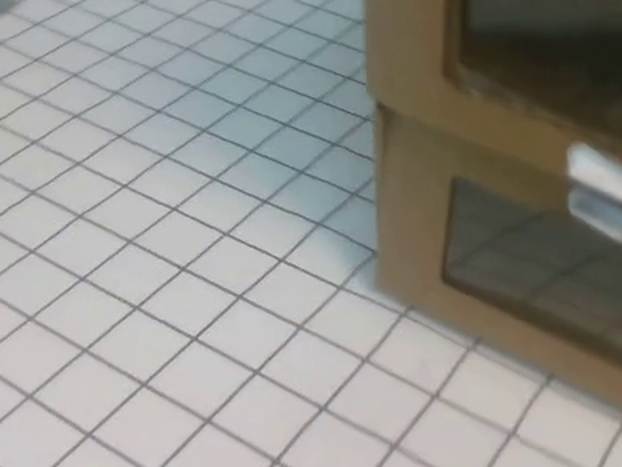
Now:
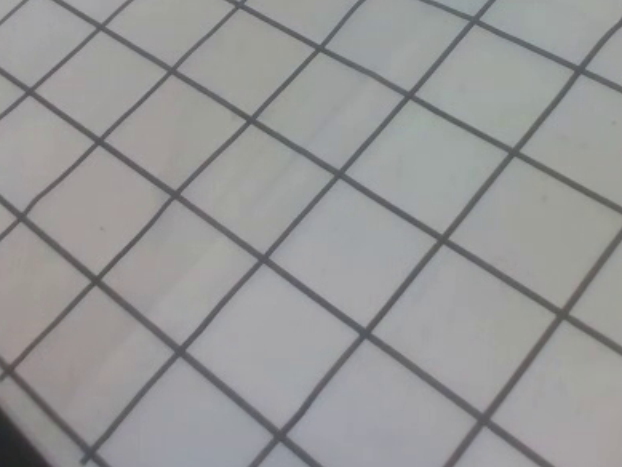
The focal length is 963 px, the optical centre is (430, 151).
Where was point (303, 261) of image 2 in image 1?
out of view
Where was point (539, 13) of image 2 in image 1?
out of view
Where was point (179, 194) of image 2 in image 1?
out of view
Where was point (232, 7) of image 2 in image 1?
out of view
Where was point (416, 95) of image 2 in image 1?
out of view
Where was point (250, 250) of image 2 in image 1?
out of view
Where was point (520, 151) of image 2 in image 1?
out of view
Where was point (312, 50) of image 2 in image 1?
out of view
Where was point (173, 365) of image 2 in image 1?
out of view
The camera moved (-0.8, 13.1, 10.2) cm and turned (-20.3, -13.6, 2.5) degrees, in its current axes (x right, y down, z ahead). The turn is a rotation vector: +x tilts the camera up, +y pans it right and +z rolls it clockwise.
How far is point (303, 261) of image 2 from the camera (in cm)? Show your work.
In image 1: out of view, so can't triangulate
Estimated depth ≈ 32.3 cm
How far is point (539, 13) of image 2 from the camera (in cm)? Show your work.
In image 1: out of view, so can't triangulate
Estimated depth ≈ 36.4 cm
